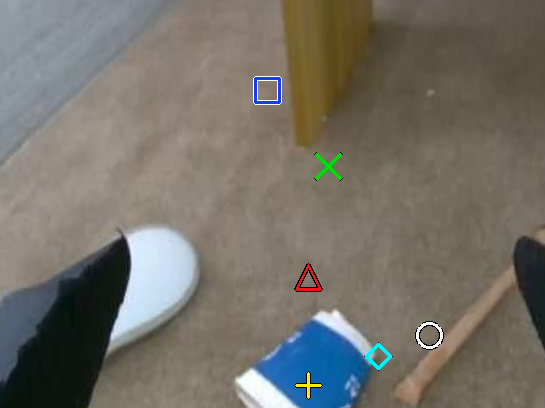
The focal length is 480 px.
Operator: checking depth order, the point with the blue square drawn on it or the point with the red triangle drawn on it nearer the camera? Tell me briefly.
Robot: Closer: the point with the red triangle drawn on it
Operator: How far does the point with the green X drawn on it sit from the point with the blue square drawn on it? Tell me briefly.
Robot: I'd say 0.238 metres.
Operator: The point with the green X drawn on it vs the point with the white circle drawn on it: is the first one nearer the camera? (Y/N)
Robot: N
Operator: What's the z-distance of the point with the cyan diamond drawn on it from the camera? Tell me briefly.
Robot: 0.467 metres, roughly.
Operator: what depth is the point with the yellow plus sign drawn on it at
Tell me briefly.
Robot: Roughly 0.434 metres.
